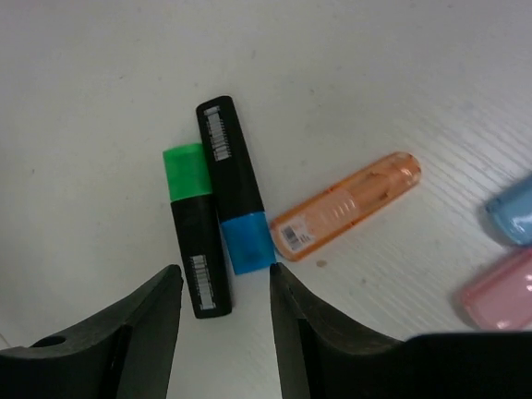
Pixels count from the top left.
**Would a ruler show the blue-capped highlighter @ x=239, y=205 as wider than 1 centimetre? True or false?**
True

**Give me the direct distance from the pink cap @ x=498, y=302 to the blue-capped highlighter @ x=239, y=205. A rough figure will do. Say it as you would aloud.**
Fourteen centimetres

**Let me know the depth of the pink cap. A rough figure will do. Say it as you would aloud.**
Seventeen centimetres

